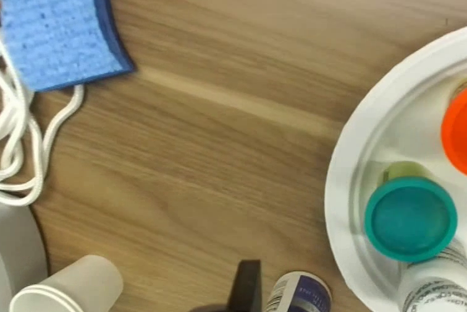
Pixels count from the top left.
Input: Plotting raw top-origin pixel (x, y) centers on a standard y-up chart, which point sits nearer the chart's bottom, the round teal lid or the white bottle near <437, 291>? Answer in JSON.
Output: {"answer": "the round teal lid"}
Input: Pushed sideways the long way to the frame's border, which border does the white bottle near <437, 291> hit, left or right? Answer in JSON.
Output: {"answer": "left"}
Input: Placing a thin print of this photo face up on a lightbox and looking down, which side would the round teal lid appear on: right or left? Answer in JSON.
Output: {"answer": "right"}
